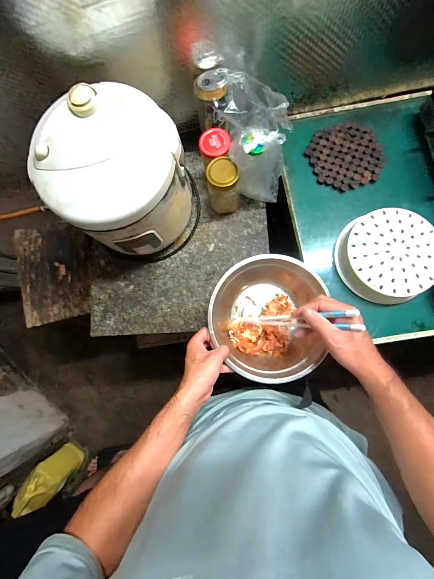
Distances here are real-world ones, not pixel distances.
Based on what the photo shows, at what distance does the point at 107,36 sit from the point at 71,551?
71.7 cm

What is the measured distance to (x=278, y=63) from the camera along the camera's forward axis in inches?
20.82

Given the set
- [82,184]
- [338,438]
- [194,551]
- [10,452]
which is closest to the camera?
[194,551]

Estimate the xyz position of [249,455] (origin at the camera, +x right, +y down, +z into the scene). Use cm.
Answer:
(3.5, 18.1, 27.6)

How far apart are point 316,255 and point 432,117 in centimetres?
41.2

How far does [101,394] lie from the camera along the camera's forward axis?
56.03 inches

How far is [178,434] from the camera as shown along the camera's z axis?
376 mm

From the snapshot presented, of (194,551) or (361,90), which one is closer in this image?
(194,551)

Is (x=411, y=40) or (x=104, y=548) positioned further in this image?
(x=411, y=40)

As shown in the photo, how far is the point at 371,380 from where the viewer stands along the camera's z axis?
337mm

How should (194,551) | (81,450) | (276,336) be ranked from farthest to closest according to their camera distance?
(81,450)
(276,336)
(194,551)

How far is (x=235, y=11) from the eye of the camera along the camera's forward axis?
45.9cm

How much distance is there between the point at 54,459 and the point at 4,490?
23.2cm

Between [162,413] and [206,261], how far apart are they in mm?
362

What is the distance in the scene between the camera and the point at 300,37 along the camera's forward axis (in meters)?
0.49

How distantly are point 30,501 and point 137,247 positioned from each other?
1240mm

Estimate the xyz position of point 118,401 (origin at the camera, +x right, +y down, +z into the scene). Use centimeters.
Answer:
(-57.3, 65.3, 147.5)

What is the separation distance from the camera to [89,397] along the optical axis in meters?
1.40

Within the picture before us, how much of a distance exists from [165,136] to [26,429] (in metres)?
1.34

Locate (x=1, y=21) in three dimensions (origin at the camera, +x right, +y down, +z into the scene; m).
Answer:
(-0.344, -0.429, 0.405)

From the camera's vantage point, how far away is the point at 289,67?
0.54m

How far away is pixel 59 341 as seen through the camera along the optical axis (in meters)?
1.44

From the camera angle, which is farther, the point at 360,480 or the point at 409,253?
the point at 409,253
